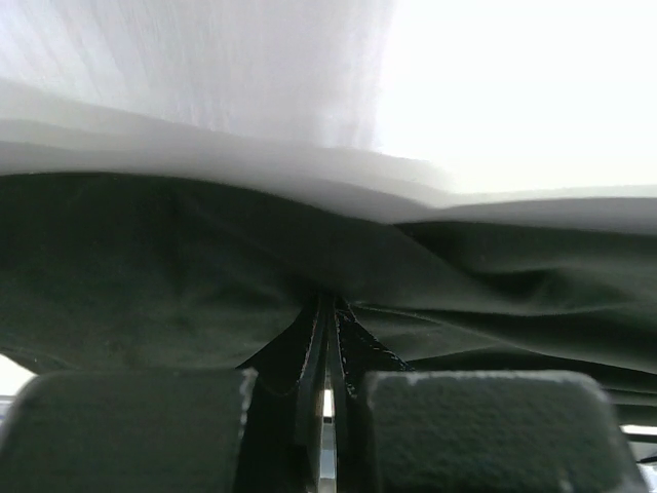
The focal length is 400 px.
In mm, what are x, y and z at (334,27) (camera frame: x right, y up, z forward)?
(2, 37, 65)

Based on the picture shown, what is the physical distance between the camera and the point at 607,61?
66mm

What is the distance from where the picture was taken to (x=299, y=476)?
0.202ft

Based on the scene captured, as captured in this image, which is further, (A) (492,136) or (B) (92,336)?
(B) (92,336)

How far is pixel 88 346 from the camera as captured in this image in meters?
0.15

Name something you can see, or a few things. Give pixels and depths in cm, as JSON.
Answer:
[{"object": "black t-shirt", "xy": [155, 258], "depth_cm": 12.6}]

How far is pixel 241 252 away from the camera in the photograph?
0.415 ft

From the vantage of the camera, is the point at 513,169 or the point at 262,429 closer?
the point at 262,429

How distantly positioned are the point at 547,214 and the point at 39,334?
0.569ft

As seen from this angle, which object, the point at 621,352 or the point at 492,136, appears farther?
the point at 621,352

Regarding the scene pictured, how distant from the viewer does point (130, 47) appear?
70mm

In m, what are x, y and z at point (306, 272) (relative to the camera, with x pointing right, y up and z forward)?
(-0.006, -0.006, 0.131)

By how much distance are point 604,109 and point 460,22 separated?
35 millimetres

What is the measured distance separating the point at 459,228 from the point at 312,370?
70 mm

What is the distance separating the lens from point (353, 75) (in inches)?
2.84

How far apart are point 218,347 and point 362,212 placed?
0.09m

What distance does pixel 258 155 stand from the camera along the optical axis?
3.56 inches

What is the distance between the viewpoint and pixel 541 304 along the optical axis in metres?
0.14
